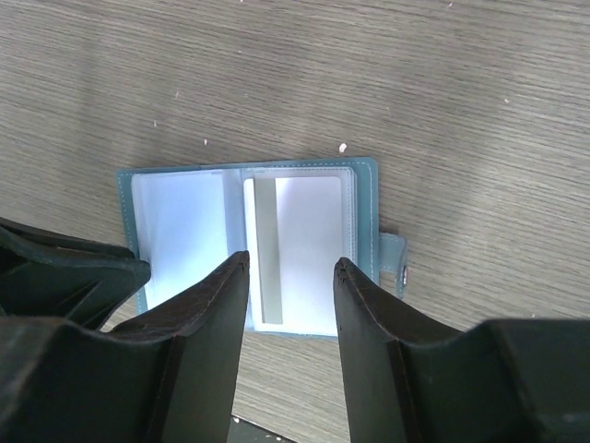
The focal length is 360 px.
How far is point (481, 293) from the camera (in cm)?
19.1
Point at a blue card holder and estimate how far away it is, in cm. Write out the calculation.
Location: (301, 214)
Edge pixels: (259, 163), (268, 331)
Span in the image = √((268 - 259)² + (331 - 163)²) = 168 px
Real span ≈ 10.0 cm
Depth = focal length × real span / span in the image = 360 × 10.0 / 168 = 21.4 cm
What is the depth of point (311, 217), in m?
0.198
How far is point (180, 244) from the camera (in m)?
0.212
